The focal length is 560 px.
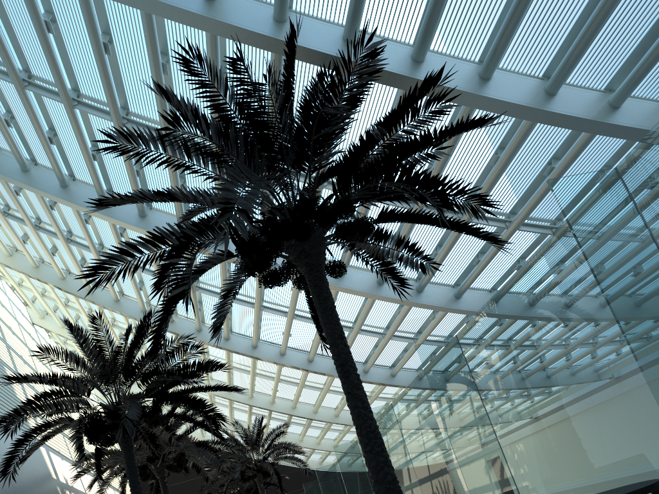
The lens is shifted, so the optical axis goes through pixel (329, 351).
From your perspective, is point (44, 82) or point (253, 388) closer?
point (44, 82)

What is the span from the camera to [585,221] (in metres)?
3.40

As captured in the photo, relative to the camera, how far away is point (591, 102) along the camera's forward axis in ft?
25.7

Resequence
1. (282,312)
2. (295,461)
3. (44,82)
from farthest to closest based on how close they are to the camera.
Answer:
1. (295,461)
2. (282,312)
3. (44,82)

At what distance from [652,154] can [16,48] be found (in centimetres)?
1077

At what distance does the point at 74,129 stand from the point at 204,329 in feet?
28.5

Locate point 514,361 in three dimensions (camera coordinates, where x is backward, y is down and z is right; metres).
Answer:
(-5.22, 0.09, 1.72)

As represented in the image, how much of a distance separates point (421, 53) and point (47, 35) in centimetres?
597

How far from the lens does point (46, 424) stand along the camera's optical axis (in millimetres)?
10997

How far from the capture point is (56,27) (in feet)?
29.9

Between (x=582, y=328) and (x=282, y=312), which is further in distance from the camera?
(x=282, y=312)

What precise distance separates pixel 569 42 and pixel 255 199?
5220 mm

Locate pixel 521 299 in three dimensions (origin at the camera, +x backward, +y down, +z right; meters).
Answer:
(-4.89, -0.45, 1.67)

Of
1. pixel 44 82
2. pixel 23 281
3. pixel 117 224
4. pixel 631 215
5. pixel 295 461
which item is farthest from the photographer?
pixel 295 461

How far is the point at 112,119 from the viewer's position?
10.1 m

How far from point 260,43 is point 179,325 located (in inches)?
483

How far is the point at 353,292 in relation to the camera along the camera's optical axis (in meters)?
13.3

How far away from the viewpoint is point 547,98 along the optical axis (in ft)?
25.4

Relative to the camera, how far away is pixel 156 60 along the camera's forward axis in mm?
8622

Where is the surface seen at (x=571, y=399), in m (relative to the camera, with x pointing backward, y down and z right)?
(-4.55, 0.39, 1.96)

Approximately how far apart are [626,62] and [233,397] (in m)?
19.4

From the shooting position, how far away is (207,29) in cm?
750

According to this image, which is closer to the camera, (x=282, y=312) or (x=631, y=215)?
(x=631, y=215)
